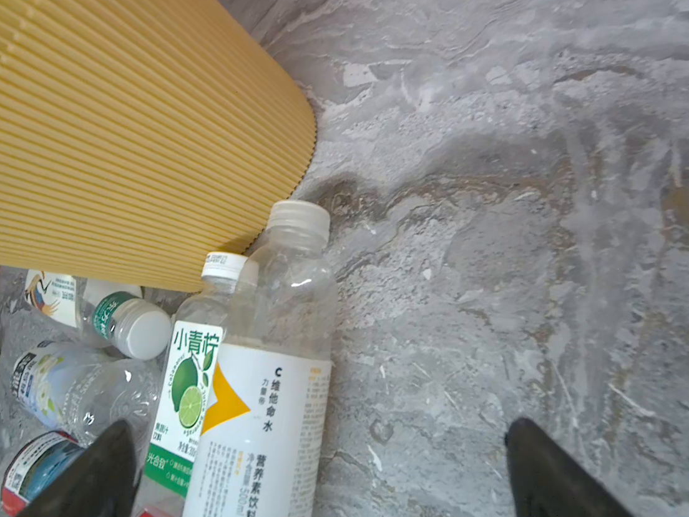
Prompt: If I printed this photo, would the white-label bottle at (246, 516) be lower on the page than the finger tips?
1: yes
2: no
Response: 1

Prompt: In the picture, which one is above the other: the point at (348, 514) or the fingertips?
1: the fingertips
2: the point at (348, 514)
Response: 1

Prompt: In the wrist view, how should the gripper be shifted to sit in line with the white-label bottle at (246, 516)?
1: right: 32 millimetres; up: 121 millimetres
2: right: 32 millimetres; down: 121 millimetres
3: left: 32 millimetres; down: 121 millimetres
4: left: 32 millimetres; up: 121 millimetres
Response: 3

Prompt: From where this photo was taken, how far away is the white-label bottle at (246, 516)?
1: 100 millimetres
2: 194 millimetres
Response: 2

